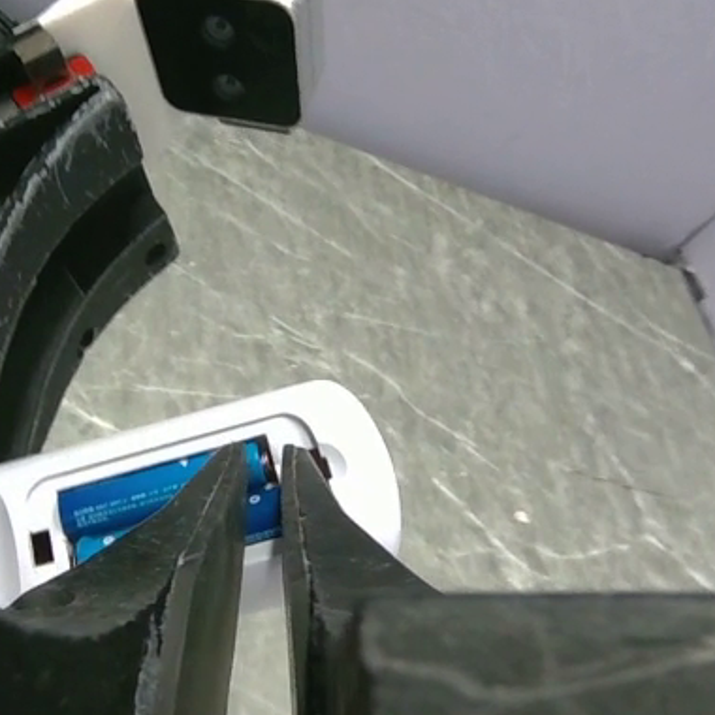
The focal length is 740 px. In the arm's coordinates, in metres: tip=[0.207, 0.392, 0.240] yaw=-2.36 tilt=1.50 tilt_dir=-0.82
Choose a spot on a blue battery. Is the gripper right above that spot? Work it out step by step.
Blue battery: pixel (132, 493)
Going straight down, the gripper lands at: (245, 485)
Error right in the image ≈ -0.022 m
Error up in the image ≈ -0.002 m
Image right, in the arm's axes = (cos(yaw), sin(yaw)) = (cos(-2.36), sin(-2.36)) = (-0.710, -0.704)
Image up, in the arm's axes = (-sin(yaw), cos(yaw)) = (0.704, -0.710)
Move = error right · image right + error up · image up = -0.022 · (-0.710, -0.704) + (-0.002) · (0.704, -0.710) = (0.014, 0.017) m
Target = tip + move = (0.207, 0.392) + (0.014, 0.017) = (0.221, 0.409) m
Distance to move = √(0.014² + 0.017²) = 0.022 m
Lined up (within 0.02 m)? 0.022 ≥ 0.02, so no
